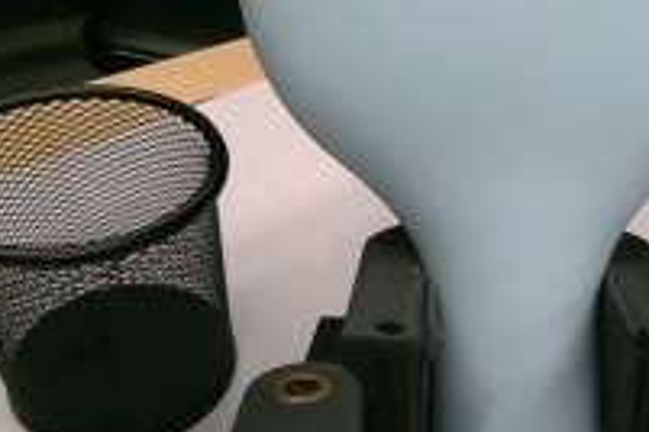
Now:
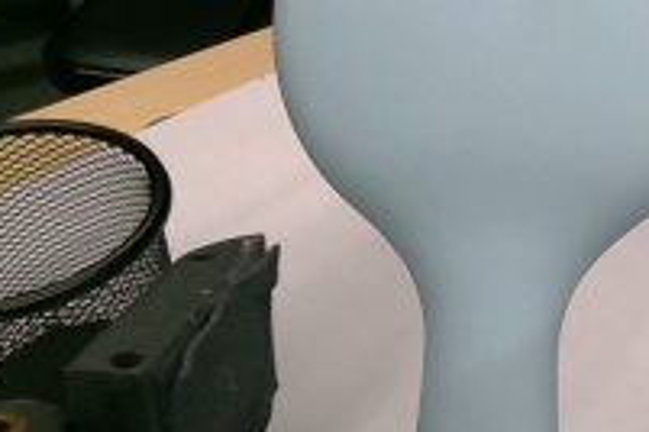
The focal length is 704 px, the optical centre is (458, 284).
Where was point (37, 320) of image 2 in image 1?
[98, 270]
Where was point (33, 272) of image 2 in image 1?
[85, 231]
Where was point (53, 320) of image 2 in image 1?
[114, 272]
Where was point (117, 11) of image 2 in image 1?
out of view
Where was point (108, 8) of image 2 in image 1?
out of view
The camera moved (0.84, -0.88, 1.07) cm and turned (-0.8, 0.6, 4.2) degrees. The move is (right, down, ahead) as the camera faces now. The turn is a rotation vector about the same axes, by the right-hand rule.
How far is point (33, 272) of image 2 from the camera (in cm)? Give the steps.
Match in image 1: (85, 231)
Lens distortion: small
Without the rotation = (85, 231) rotated by (0.8, -0.6, -4.2) degrees = (72, 249)
Parallax in x = 72 − 33 = 39 px
Pixels from centre = 72 − 458 = -386 px
Depth = (focal length × move right − pixels from centre × move ahead) / parallax = (704 × 0.84 − (-386) × 1.07) / 39 = (591.36 − (-413.02)) / 39 = 1004.38 / 39 = 25.8 cm
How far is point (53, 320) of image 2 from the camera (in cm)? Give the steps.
Match in image 1: (114, 272)
Lens distortion: small
Without the rotation = (114, 272) rotated by (0.8, -0.6, -4.2) degrees = (104, 288)
Parallax in x = 104 − 53 = 51 px
Pixels from centre = 104 − 458 = -354 px
Depth = (focal length × move right − pixels from centre × move ahead) / parallax = (704 × 0.84 − (-354) × 1.07) / 51 = (591.36 − (-378.78)) / 51 = 970.14 / 51 = 19.0 cm
